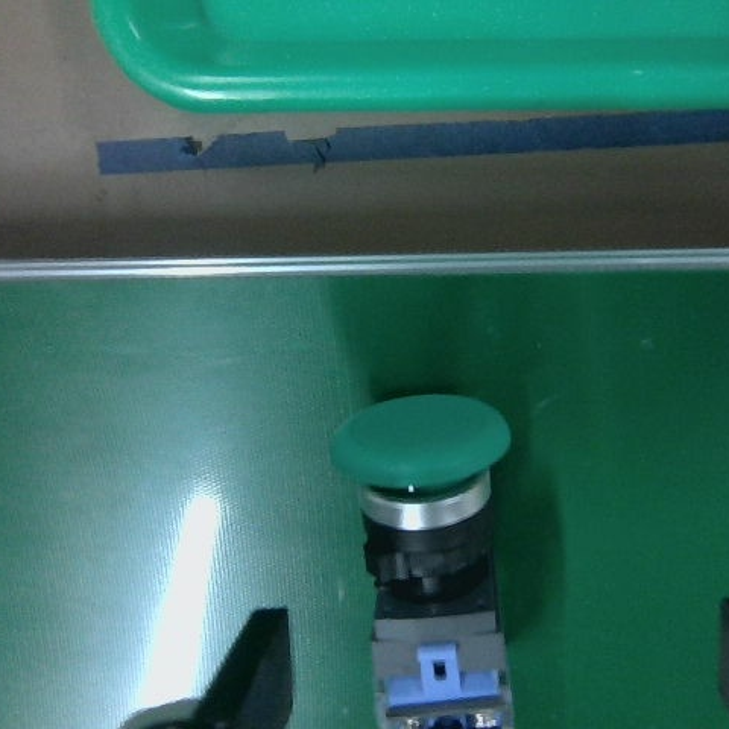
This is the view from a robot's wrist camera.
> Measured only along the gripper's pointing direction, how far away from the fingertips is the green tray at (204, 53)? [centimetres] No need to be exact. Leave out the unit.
5
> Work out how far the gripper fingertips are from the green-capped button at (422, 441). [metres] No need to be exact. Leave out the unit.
0.05
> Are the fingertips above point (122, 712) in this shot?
yes
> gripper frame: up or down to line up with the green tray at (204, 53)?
up
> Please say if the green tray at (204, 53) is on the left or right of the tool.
left
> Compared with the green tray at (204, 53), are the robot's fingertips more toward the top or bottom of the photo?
bottom
